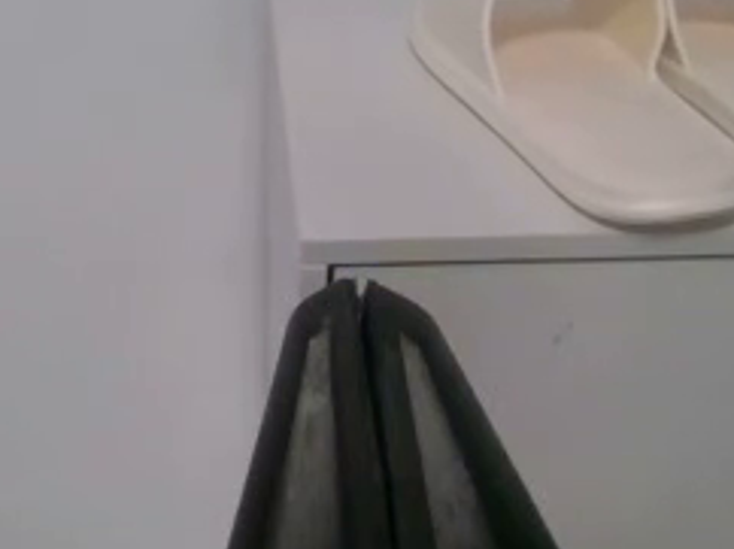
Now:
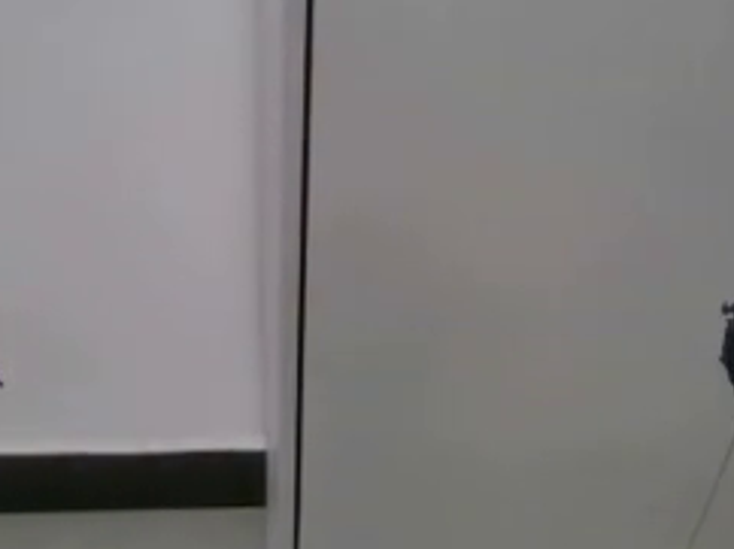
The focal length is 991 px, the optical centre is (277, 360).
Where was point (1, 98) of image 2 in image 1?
[26, 424]
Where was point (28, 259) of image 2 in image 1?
[50, 540]
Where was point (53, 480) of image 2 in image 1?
out of view
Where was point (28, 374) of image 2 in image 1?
out of view
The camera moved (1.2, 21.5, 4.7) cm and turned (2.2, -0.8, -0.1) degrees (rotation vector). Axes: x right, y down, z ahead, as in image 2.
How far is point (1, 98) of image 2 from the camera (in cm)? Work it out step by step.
Same point in image 1: (26, 424)
Lens distortion: small
Corrected for the turn = (26, 424) rotated by (-2.2, 0.8, 0.1) degrees = (40, 462)
Parallax in y = 462 - 98 = 364 px
Pixels from centre = 462 - 360 = 102 px
Depth = (focal length * move down - pixels from centre * move ahead) / parallax = (991 * 21.5 - 102 * 4.7) / 364 = (21306.5 - 479.4) / 364 = 20827.1 / 364 = 57.2 cm
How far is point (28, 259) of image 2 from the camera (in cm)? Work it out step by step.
Same point in image 1: (50, 540)
Lens distortion: small
Corrected for the turn = (50, 540) rotated by (-2.2, 0.8, 0.1) degrees = (62, 579)
Parallax in y = 579 - 259 = 320 px
Pixels from centre = 579 - 360 = 219 px
Depth = (focal length * move down - pixels from centre * move ahead) / parallax = (991 * 21.5 - 219 * 4.7) / 320 = (21306.5 - 1029.3) / 320 = 20277.2 / 320 = 63.4 cm
